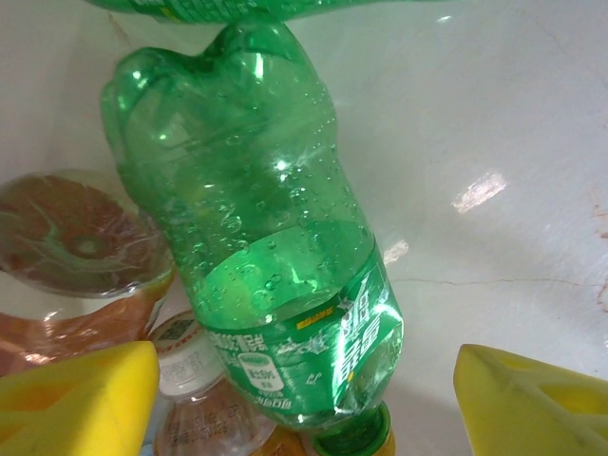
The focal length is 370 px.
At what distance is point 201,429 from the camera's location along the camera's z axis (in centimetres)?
13.6

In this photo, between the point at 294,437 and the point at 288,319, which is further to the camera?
the point at 294,437

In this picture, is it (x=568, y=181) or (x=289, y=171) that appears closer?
(x=289, y=171)

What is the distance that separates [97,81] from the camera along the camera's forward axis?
0.133 m

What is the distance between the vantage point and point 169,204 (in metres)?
0.105

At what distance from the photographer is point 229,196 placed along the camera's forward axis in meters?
0.102

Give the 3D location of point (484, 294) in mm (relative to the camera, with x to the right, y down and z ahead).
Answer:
(76, 27, 154)

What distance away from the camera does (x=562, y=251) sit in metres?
0.144

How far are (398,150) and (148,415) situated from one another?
0.368 ft

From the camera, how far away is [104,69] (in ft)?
0.431

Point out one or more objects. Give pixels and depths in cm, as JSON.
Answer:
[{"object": "green bottle", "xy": [265, 248], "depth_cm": 10.1}]

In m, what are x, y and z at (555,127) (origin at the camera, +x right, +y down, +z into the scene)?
(0.087, -0.034, 0.127)

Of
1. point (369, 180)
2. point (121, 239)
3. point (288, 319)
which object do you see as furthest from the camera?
point (369, 180)

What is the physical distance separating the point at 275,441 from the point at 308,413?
0.128ft

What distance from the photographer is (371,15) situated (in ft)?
0.388

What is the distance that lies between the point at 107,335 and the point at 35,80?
0.320 ft

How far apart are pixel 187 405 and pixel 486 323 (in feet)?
0.417

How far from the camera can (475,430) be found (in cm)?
8.5
